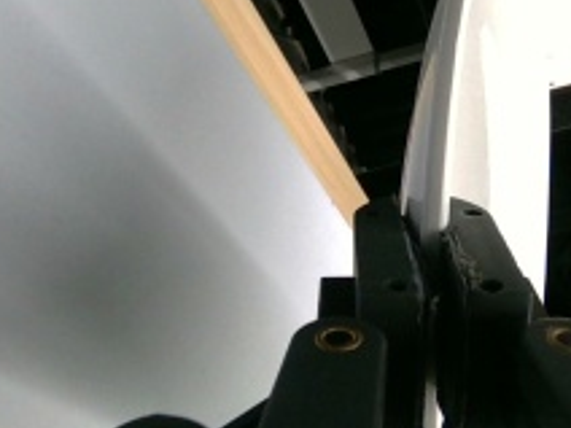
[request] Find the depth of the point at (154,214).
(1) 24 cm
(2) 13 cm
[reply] (1) 24 cm
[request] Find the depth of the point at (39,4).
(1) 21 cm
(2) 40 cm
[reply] (1) 21 cm
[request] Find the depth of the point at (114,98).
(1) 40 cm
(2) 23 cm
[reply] (2) 23 cm
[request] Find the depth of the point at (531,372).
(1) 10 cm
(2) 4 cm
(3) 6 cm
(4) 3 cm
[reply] (3) 6 cm
